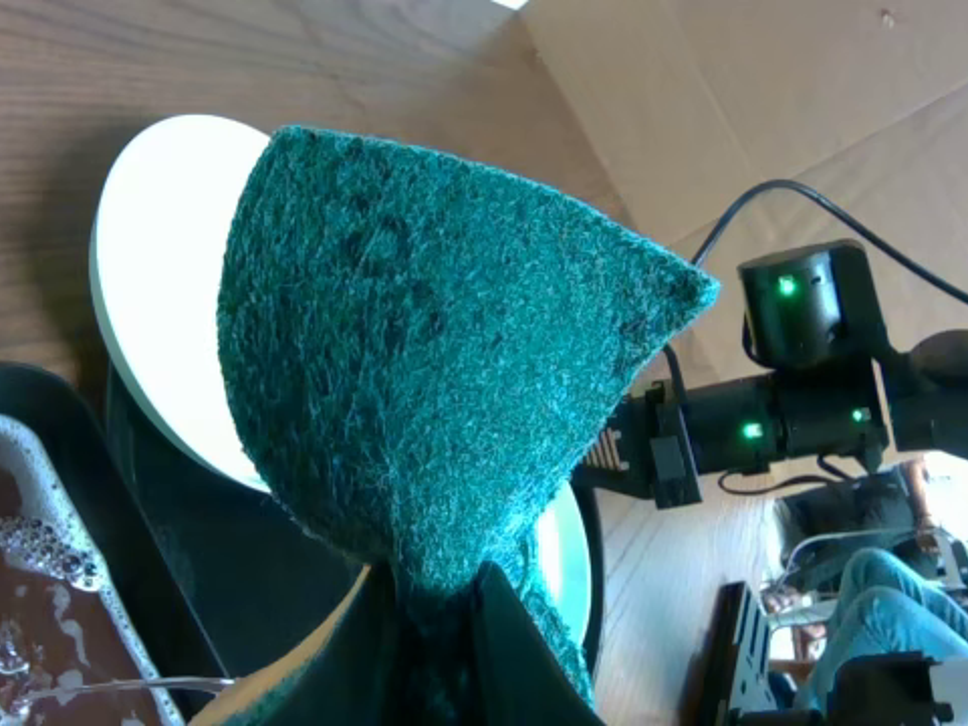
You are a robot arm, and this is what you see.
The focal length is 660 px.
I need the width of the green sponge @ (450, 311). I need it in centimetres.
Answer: About 5.9cm across.
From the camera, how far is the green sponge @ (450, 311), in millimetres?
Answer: Roughly 86mm.
